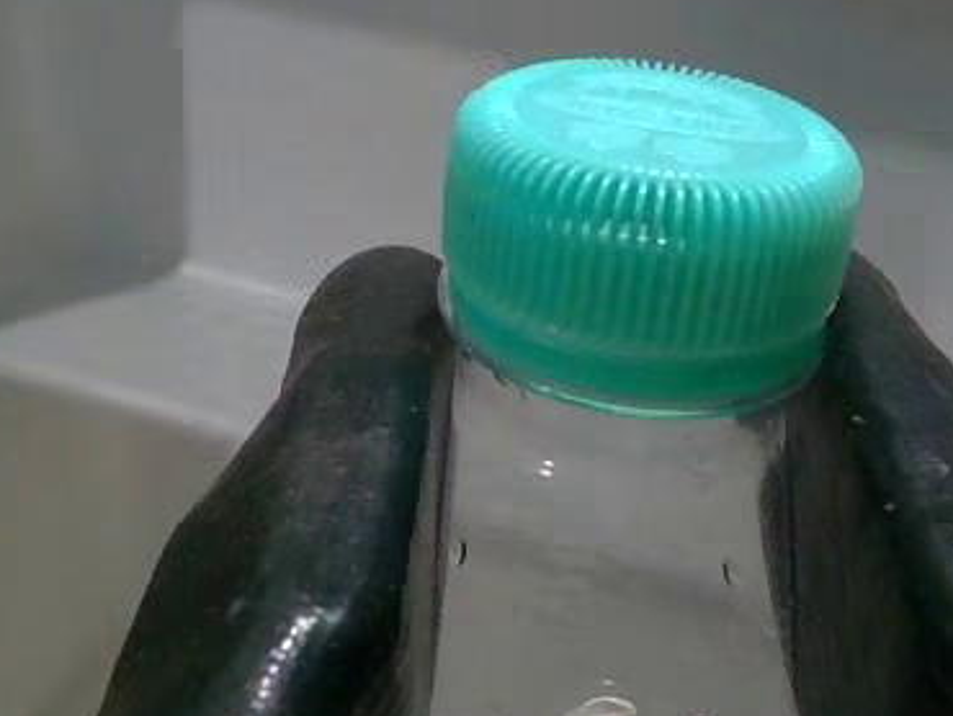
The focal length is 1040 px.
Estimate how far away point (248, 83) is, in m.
0.32
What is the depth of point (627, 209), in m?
0.07
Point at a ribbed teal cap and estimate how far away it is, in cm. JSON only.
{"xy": [647, 230], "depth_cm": 6.7}
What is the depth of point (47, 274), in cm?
34.7
